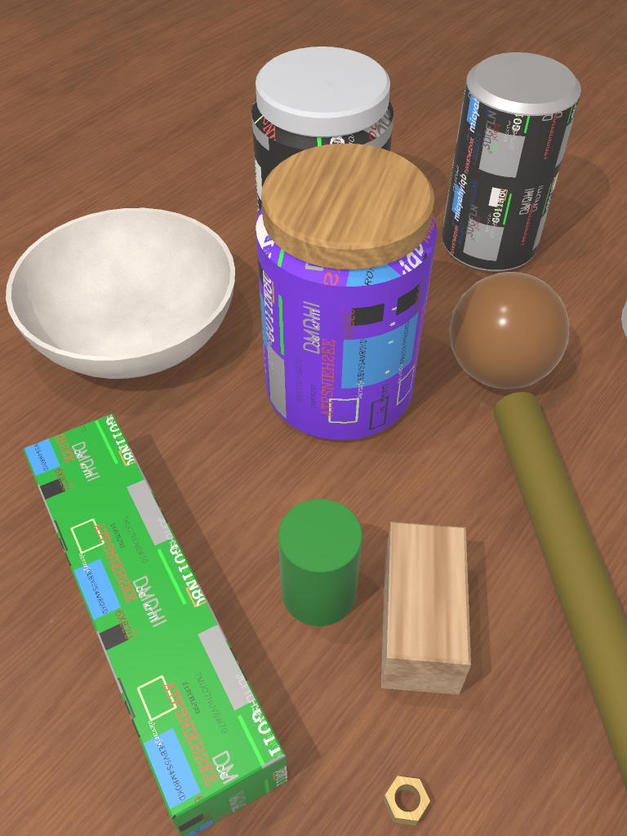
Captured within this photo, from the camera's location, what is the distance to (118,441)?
0.404 metres

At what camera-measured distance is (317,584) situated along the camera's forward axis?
0.350m

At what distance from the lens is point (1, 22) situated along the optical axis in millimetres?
764

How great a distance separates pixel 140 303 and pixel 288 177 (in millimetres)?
177

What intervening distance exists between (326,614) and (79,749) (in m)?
0.122

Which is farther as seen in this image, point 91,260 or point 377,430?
point 91,260

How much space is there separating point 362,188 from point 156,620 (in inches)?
8.43

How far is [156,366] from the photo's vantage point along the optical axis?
446 millimetres

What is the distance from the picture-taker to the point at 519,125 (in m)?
0.455

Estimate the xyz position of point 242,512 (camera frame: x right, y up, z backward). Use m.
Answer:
(-0.037, -0.050, -0.424)

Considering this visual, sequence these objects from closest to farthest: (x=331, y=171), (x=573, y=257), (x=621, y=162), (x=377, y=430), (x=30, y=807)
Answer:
(x=30, y=807)
(x=331, y=171)
(x=377, y=430)
(x=573, y=257)
(x=621, y=162)

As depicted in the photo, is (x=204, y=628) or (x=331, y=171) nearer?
(x=204, y=628)

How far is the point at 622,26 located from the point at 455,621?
2.174 ft

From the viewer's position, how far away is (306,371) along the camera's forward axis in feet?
1.341

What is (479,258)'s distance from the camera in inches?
20.96

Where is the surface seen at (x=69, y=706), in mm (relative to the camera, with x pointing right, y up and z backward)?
(-109, -129, -360)

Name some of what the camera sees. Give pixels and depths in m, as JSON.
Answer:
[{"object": "can", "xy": [508, 158], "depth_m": 0.472}, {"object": "jar", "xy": [344, 286], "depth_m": 0.358}]

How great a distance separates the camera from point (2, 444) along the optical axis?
0.451m
